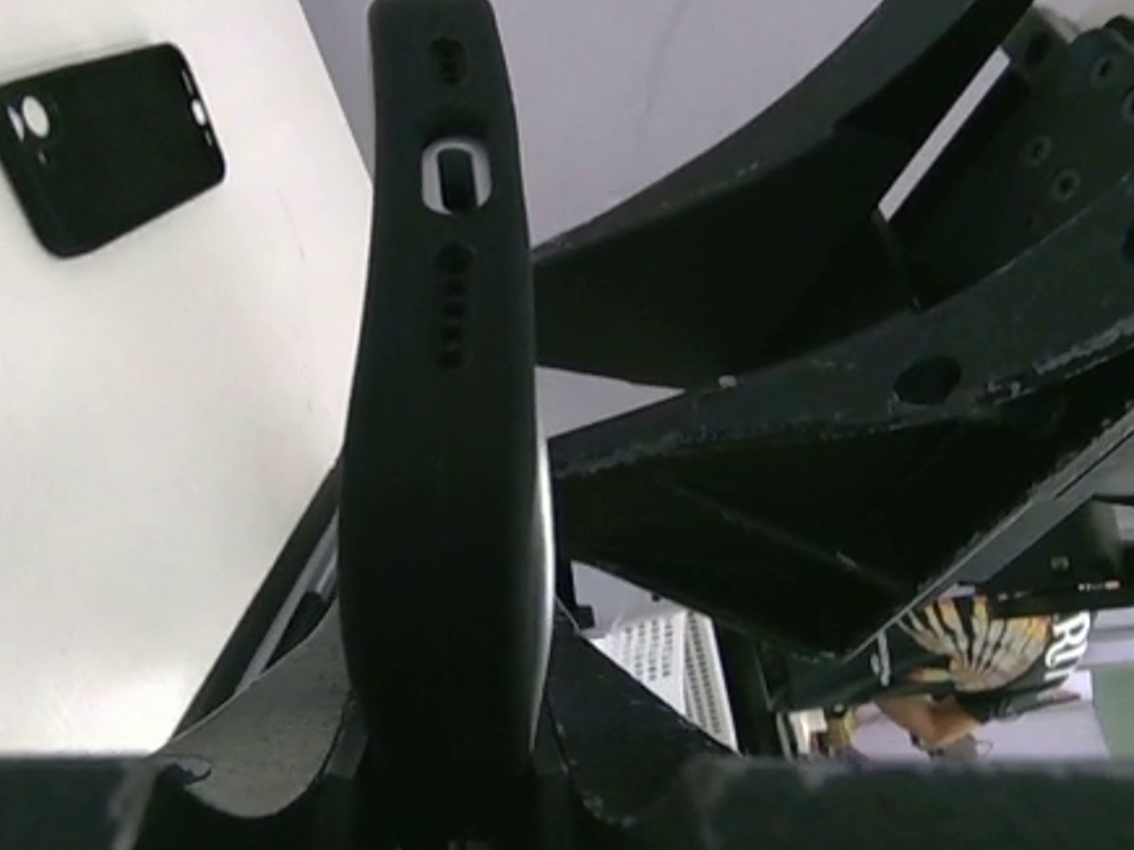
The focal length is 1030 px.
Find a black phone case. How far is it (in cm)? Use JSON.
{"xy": [102, 142], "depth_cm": 46.6}
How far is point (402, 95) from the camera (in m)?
0.081
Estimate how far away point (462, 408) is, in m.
0.070
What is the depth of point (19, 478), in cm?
39.8
